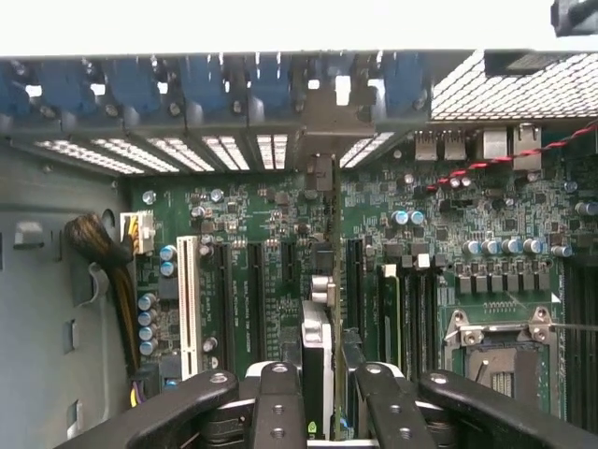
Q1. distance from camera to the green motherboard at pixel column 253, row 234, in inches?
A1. 9.1in

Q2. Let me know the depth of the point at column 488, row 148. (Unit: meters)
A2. 0.208m

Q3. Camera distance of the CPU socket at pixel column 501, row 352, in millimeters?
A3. 236mm

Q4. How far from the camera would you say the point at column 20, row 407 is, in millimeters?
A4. 136mm

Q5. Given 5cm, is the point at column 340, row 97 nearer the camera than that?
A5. no

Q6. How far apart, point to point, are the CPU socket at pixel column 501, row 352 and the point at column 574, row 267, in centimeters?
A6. 7.4cm

